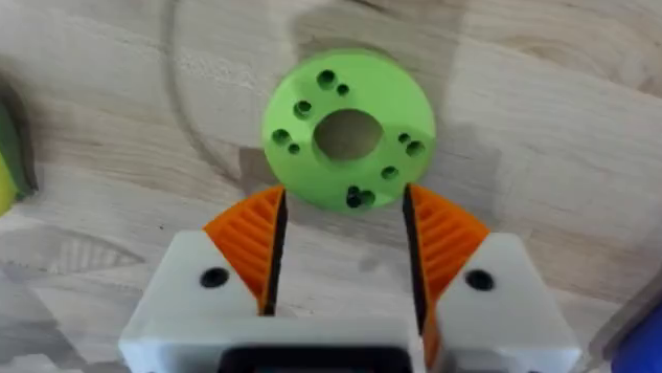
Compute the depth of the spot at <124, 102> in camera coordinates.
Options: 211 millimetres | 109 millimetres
211 millimetres
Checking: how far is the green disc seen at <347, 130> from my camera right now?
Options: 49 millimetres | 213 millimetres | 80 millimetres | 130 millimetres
213 millimetres
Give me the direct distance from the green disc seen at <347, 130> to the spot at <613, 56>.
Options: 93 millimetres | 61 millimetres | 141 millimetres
141 millimetres
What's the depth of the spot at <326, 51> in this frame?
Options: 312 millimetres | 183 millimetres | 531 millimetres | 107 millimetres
183 millimetres
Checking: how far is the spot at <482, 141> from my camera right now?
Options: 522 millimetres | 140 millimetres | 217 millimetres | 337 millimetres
217 millimetres
